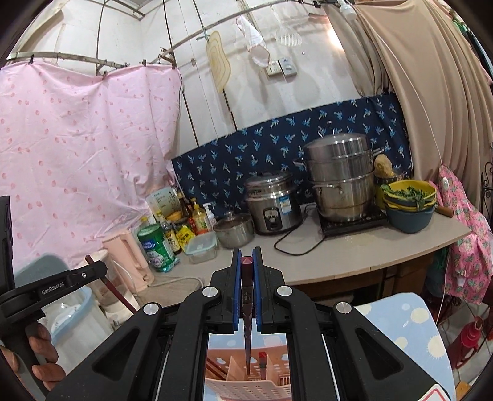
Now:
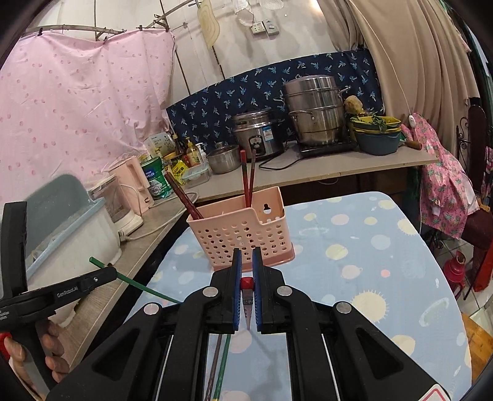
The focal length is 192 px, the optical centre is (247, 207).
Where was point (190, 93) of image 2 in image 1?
[198, 143]
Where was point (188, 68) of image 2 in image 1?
[196, 113]
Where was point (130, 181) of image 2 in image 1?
[125, 257]
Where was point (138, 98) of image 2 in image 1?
[139, 148]
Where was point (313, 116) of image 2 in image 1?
[341, 190]
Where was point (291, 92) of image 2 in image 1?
[316, 158]
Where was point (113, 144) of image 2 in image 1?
[108, 206]
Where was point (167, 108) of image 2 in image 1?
[173, 159]
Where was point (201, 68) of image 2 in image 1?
[210, 115]
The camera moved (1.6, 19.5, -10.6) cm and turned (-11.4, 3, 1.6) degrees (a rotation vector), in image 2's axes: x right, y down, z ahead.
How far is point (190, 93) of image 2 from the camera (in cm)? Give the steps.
Match in image 1: (198, 143)
Lens distortion: too large to triangulate
Depth: about 118.5 cm
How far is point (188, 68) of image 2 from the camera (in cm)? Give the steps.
Match in image 1: (196, 113)
Lens distortion: too large to triangulate
Depth: about 108.4 cm
